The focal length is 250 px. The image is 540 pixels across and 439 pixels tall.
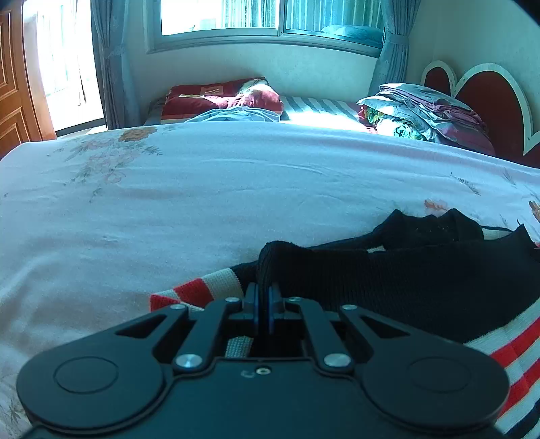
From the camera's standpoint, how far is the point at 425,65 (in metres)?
1.342

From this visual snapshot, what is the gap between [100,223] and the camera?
0.202 meters

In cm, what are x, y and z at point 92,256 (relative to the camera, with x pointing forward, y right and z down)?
(17.5, -14.4, 2.3)

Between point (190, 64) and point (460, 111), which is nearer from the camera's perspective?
point (460, 111)

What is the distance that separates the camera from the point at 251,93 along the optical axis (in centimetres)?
117.3

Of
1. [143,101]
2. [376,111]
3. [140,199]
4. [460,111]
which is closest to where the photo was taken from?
[140,199]

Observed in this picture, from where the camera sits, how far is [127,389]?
4.4cm

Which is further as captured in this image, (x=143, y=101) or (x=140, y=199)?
(x=143, y=101)

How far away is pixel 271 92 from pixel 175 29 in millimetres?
965

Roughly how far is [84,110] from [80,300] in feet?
10.874

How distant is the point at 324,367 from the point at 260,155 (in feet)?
0.910

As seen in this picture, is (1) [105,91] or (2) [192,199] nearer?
(2) [192,199]

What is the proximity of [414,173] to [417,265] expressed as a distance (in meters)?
0.194

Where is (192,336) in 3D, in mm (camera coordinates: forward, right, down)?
(72, -23, 34)

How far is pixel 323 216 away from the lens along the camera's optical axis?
22.9cm

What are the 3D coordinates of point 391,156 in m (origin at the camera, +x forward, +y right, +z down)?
(0.338, 0.194, -0.111)

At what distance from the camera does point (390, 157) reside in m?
0.333

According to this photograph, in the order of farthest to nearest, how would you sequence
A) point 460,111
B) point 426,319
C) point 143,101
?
point 143,101 → point 460,111 → point 426,319

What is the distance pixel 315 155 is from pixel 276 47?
152.6 cm

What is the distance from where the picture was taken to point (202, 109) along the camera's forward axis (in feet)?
3.555

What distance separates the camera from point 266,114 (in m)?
0.802

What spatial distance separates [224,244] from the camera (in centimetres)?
19.9

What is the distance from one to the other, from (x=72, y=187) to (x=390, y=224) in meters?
0.354
